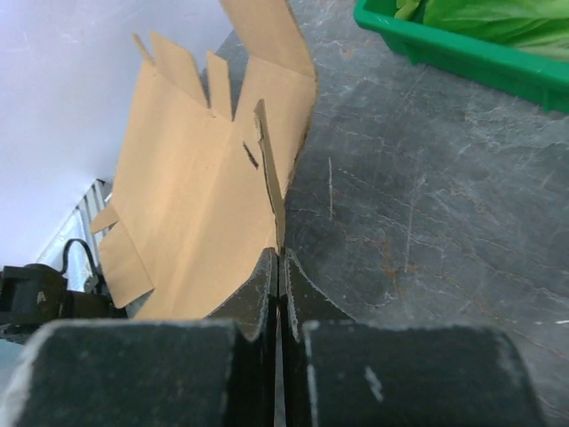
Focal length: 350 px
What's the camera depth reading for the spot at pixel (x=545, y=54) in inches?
8.9

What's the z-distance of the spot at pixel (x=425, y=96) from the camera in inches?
12.6

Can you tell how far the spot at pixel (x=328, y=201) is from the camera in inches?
13.7

